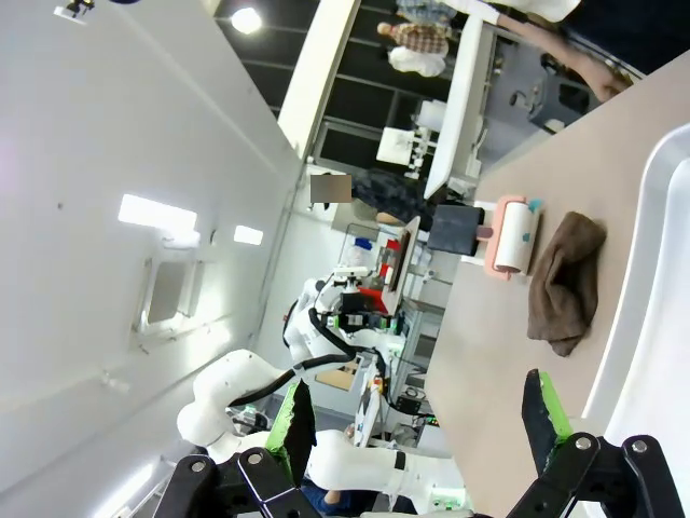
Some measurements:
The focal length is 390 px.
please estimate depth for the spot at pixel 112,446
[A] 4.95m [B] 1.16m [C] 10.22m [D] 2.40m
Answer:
[D]
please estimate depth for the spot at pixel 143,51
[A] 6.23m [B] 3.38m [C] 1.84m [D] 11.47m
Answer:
[C]
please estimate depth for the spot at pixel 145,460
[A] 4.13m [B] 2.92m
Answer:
[B]
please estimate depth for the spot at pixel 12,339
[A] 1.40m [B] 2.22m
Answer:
[A]
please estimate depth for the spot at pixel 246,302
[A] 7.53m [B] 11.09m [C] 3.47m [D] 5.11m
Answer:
[D]
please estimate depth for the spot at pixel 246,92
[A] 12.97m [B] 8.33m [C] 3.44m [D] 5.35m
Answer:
[C]
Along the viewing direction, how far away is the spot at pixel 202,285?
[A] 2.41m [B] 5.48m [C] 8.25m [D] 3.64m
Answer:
[D]
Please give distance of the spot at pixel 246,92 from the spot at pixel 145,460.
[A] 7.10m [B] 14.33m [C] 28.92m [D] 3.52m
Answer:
[D]
